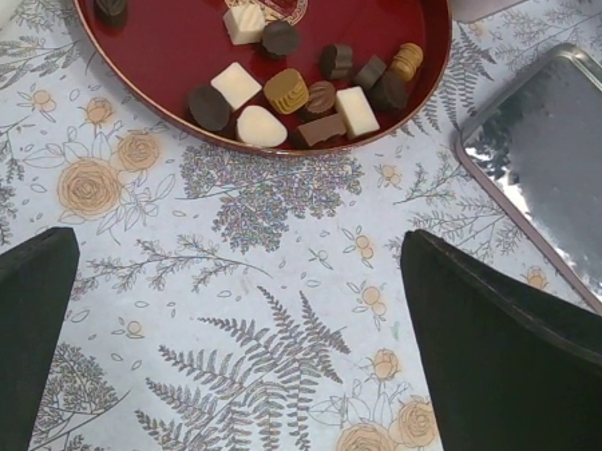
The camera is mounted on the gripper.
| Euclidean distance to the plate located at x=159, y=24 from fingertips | 0.307 metres |
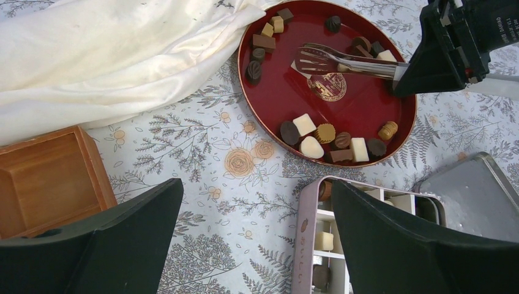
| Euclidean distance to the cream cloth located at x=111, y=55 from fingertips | 0.296 metres |
